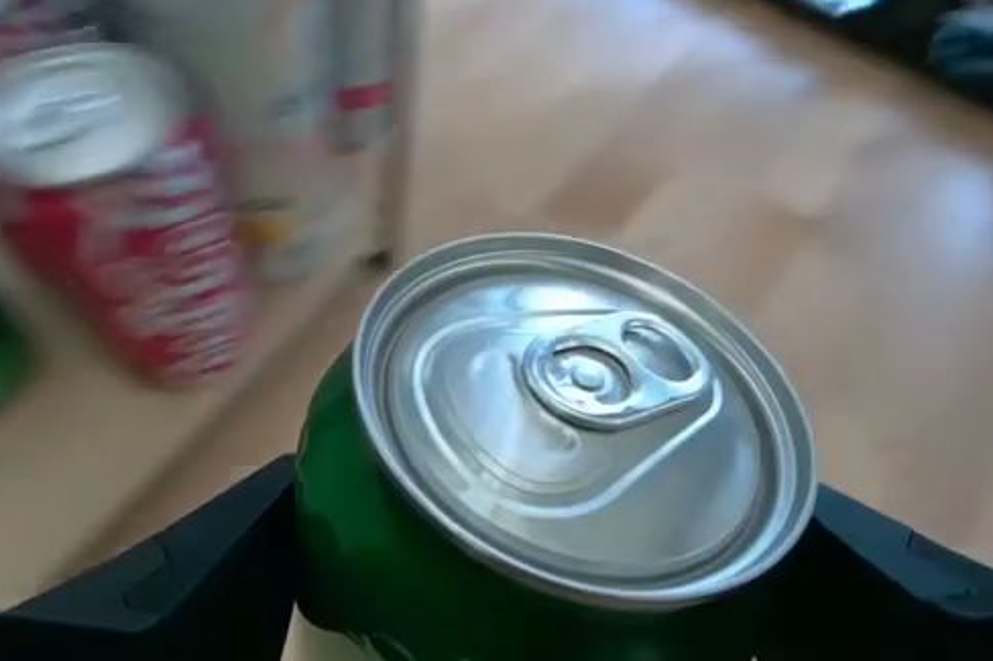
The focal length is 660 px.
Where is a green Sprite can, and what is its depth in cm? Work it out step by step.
Position in the image: (558, 485)
Opposite edges: (300, 479), (814, 479)
Size in pixels = 814 - 300 = 514 px
Actual size: about 6.0 cm
Depth = focal length * actual size / size in pixels = 660 * 6.0 / 514 = 7.7 cm
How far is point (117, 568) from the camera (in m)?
0.067
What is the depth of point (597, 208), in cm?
41.7
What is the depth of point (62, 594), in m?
0.062
